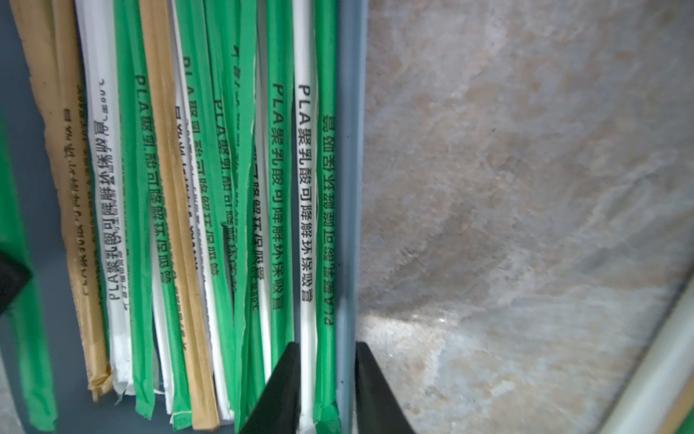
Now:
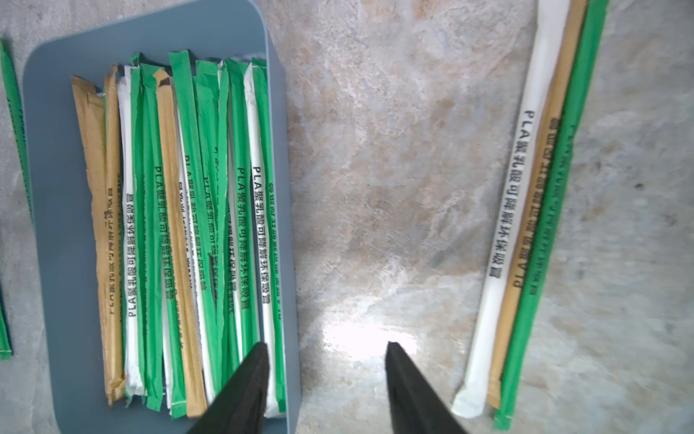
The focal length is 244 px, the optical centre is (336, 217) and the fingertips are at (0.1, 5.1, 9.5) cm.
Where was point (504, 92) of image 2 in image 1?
out of view
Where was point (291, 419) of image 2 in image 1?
out of view
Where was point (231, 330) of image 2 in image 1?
[254, 333]
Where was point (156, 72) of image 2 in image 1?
out of view
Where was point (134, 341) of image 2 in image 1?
[120, 331]
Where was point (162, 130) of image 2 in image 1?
[145, 11]
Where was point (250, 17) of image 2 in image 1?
out of view
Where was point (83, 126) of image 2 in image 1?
[16, 2]
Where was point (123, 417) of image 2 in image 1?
[111, 419]
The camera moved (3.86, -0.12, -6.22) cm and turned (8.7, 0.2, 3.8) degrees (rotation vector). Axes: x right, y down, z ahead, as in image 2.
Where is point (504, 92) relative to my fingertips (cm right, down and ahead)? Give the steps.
Same point in image 1: out of view, so can't triangulate
Estimated depth: about 14.4 cm
Right of the camera: about 10.0 cm
Down from the camera: about -6.9 cm
From the fingertips = (right, down, depth) - fingertips = (10.0, -6.9, 14.4) - (0.1, 5.1, 9.5) = (9.9, -12.0, 4.9) cm
Would the fingertips close on that exact spot? no
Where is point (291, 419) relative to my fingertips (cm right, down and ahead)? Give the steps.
Same point in image 1: out of view, so can't triangulate
Estimated depth: about 14.6 cm
Right of the camera: about -2.7 cm
Down from the camera: about 11.3 cm
From the fingertips = (right, down, depth) - fingertips = (-2.7, 11.3, 14.6) - (0.1, 5.1, 9.5) = (-2.8, 6.2, 5.1) cm
Would the fingertips close on that exact spot? no
